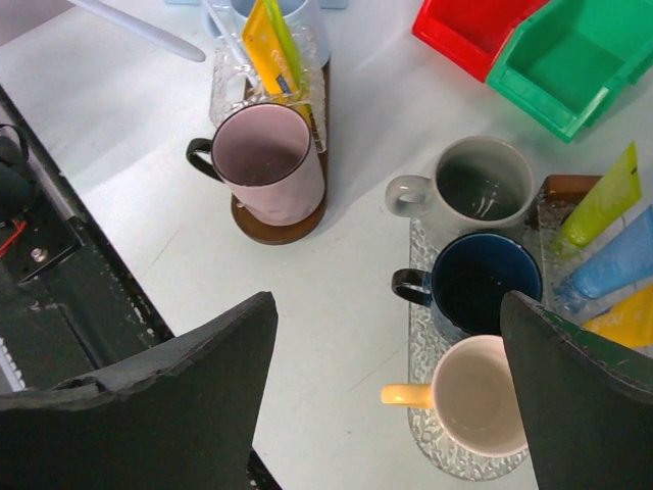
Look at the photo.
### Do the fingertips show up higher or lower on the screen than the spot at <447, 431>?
higher

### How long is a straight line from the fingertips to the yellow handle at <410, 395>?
around 7.1 inches

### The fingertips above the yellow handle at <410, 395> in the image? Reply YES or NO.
YES

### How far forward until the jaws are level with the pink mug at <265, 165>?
around 10.5 inches

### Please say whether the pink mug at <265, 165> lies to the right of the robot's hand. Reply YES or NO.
NO

